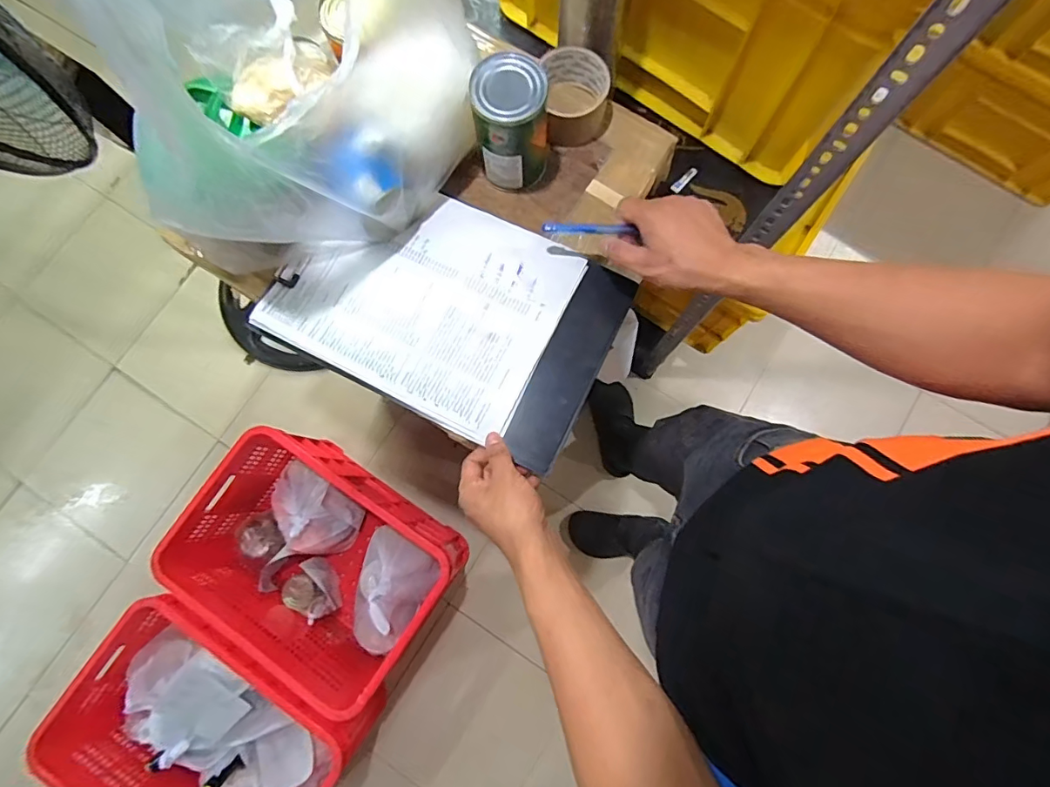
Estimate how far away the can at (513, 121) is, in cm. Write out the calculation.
Opposite edges: (507, 51), (509, 190)
True size ≈ 13.8 cm
Size in the image = √((509 − 507)² + (190 − 51)²) = 139 px
Focal length ≈ 490 px
Depth = focal length × true size ÷ size in the image = 490 × 13.8 ÷ 139 = 48.6 cm
